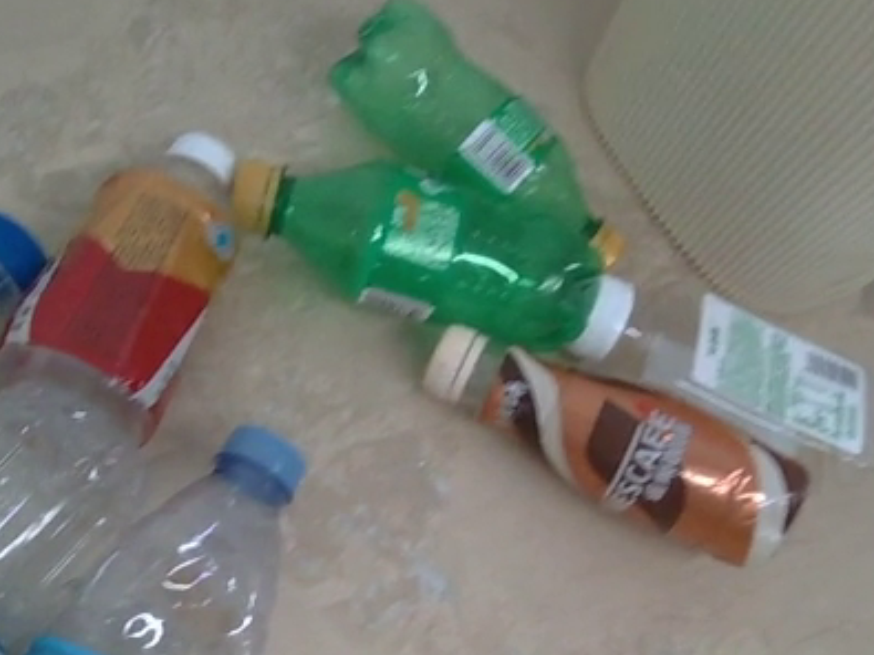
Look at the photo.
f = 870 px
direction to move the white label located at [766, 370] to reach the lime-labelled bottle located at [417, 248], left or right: left
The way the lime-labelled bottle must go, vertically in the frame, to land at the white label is down.
